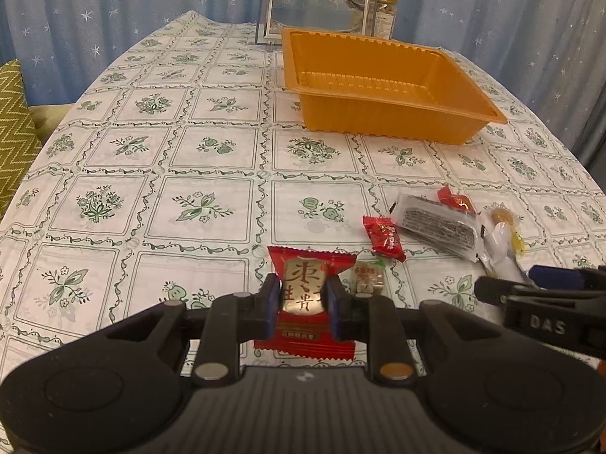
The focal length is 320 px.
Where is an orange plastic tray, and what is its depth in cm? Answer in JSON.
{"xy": [354, 83], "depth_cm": 44.8}
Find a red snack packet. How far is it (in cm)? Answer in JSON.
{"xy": [382, 232], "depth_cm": 23.4}
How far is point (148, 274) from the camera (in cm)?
20.1
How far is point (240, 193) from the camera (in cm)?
26.9
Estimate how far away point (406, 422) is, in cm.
4.5
